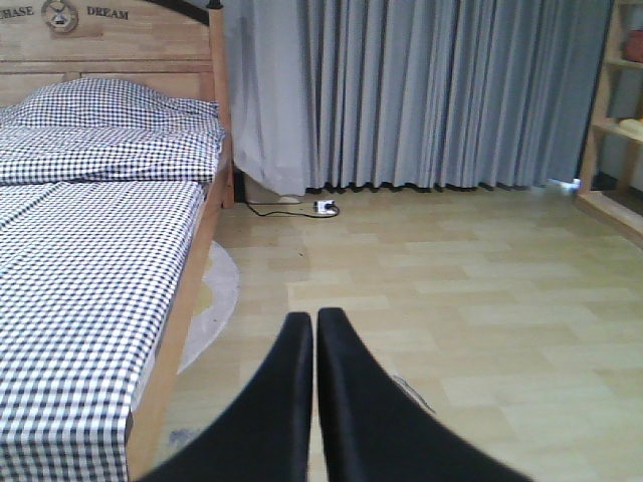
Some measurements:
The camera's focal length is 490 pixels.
Need the closer of point (84,133) and point (115,65) to the camera.
(A) point (84,133)
(B) point (115,65)

(A)

How far is point (17,66) beyond point (469,451) as seen from the camera?
(A) 19.1 ft
(B) 12.0 ft
(C) 7.6 ft

(C)

Tell me the distance from the viewpoint to point (215,22).
(A) 2.2 ft
(B) 4.1 ft
(C) 7.8 ft
(D) 14.8 ft

(C)

How far off is point (591,83) from whoever took this picture?
(A) 17.7 ft
(B) 9.4 ft
(C) 2.6 ft
(D) 5.0 ft

(B)

Guess how far point (239,111) is from the lens.
(A) 8.6 ft
(B) 15.3 ft

(A)

